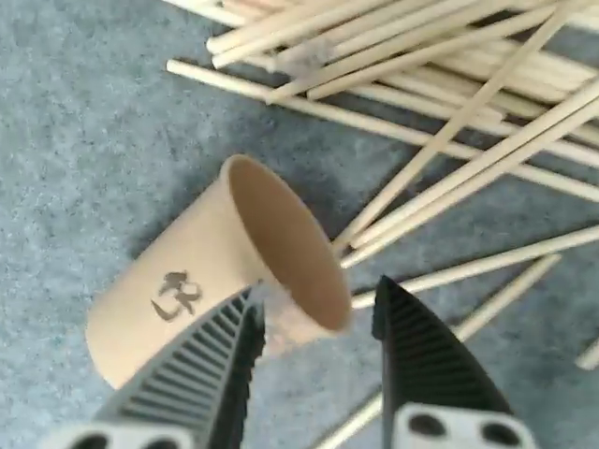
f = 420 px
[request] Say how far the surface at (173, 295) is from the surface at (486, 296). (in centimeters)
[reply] 14.4 centimeters
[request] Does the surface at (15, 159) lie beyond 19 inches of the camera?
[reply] No.
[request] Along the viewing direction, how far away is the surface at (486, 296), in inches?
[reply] Its depth is about 7.9 inches.
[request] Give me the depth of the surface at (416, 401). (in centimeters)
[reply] The surface at (416, 401) sits about 8.2 centimeters away.
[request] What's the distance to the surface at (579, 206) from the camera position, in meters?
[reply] It's roughly 0.189 meters from the lens.
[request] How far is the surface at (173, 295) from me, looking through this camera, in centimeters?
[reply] It's 14.4 centimeters away.
